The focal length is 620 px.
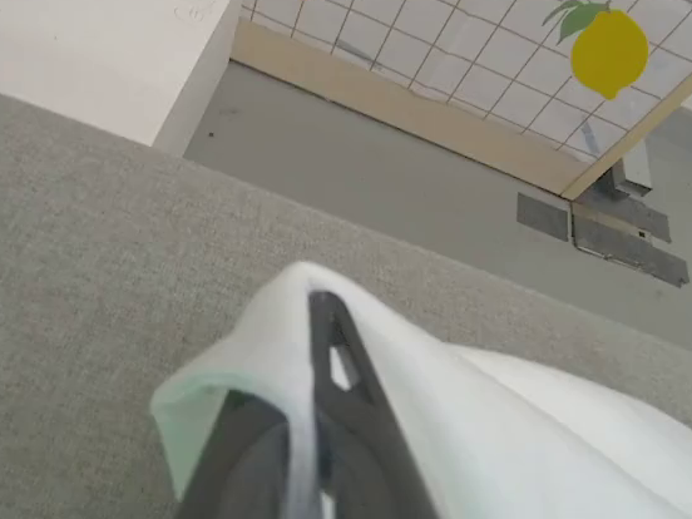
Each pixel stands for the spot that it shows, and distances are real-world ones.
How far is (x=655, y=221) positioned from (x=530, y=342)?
2.399 ft

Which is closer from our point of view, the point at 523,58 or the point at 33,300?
the point at 33,300

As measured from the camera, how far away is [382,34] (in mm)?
683

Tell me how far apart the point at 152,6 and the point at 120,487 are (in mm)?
511

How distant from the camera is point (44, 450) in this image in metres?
0.146

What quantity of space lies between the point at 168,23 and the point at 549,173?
1.645 feet

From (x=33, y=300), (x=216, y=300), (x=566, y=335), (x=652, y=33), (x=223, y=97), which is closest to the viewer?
(x=33, y=300)

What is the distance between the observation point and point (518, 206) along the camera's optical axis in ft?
2.650

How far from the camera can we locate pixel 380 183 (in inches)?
29.55

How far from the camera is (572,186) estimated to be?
0.813 metres

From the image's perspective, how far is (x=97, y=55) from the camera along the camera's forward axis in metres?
0.500

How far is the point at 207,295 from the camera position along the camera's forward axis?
188mm

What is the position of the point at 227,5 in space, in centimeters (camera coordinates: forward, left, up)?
(58.9, 11.5, 24.9)

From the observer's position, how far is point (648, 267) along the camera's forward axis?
828mm

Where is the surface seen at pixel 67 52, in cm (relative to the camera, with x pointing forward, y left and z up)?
(49.1, 23.3, 17.5)

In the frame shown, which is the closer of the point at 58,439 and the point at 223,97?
the point at 58,439

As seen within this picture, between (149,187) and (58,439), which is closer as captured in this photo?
(58,439)

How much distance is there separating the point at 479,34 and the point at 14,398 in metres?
0.626

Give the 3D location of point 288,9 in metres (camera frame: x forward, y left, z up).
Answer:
(0.676, 0.063, 0.278)

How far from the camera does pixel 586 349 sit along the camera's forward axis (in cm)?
25.0

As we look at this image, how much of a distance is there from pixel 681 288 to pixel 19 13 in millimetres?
825

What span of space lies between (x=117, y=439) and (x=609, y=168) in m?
0.748

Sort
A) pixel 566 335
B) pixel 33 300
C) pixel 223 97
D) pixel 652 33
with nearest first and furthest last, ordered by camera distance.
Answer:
pixel 33 300, pixel 566 335, pixel 652 33, pixel 223 97
